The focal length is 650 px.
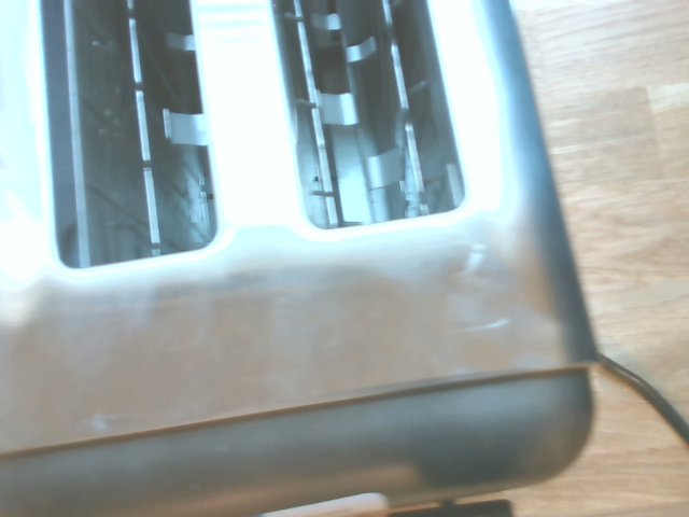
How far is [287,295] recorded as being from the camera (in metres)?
0.14

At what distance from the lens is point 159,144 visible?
0.752 feet

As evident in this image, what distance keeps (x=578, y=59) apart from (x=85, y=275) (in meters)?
0.28

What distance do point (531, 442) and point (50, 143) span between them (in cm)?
12.8

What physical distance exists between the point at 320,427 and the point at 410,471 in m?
0.02

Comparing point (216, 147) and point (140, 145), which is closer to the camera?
point (216, 147)

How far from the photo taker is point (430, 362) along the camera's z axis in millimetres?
136

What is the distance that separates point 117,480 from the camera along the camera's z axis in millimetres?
137

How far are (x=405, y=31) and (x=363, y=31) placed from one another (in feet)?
0.17

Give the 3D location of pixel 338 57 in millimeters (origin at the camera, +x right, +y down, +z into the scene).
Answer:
(-3, -71, 237)

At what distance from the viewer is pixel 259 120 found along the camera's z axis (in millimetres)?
148

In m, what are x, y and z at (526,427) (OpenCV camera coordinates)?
(0.039, 0.037, 0.140)

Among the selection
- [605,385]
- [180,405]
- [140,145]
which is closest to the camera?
[180,405]

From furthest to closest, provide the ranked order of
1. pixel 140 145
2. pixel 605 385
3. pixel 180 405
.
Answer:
pixel 605 385 > pixel 140 145 > pixel 180 405

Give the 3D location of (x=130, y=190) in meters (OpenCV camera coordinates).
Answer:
(-0.068, -0.020, 0.206)

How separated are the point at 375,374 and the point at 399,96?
9.9 centimetres

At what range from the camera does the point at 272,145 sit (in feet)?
0.48

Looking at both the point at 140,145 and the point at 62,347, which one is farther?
the point at 140,145

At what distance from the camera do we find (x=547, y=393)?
0.14 meters

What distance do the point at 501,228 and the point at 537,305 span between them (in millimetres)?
18

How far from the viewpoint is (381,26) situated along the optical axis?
211mm

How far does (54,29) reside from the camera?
0.17 metres

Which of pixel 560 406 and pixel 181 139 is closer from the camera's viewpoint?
pixel 560 406
